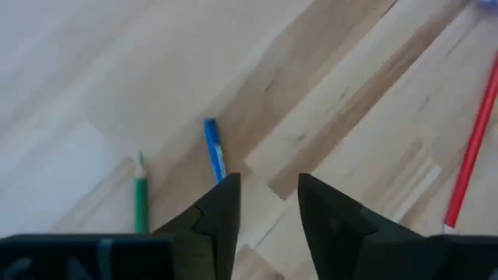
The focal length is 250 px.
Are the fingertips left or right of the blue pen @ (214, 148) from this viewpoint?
right
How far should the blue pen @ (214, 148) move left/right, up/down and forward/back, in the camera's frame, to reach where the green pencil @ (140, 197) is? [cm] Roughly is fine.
left by 4 centimeters / down by 3 centimeters / back by 1 centimeter
